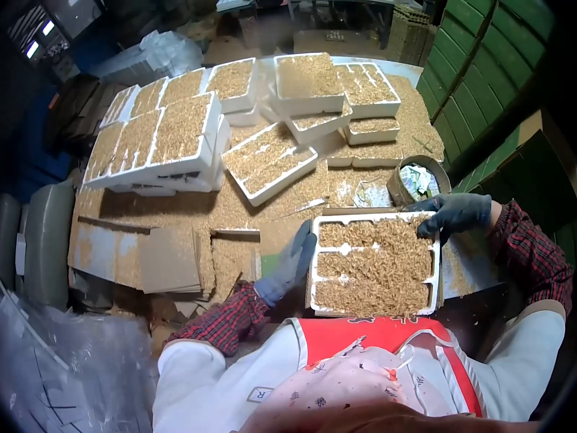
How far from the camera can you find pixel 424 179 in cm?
63.1

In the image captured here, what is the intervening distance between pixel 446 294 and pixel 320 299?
566 millimetres

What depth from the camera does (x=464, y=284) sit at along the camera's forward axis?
61.0 centimetres

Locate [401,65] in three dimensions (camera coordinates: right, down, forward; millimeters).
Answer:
(678, -873, 952)

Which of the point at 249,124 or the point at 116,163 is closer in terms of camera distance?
the point at 116,163

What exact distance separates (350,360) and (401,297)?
0.216 m

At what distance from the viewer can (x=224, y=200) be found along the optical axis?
691 millimetres

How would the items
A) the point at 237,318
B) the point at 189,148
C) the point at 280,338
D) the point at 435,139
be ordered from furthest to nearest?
the point at 435,139, the point at 189,148, the point at 237,318, the point at 280,338

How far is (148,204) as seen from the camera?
732 millimetres

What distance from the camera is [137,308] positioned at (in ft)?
4.309

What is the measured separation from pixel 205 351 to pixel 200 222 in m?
0.463

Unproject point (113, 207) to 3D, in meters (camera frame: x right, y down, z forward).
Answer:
(-0.785, -0.035, 0.765)

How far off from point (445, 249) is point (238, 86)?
94.1 centimetres

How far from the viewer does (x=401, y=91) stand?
780mm

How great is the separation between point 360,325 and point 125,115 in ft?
3.637

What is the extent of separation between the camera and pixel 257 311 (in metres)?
0.339

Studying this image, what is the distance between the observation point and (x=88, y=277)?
0.946m

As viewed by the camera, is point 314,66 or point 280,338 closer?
point 280,338

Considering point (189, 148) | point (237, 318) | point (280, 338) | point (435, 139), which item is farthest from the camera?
point (435, 139)

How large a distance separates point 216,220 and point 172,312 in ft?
3.673

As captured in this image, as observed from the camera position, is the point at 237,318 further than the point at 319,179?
No

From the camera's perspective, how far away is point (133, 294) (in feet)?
4.097

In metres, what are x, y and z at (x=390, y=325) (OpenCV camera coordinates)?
(0.157, 0.167, 0.284)
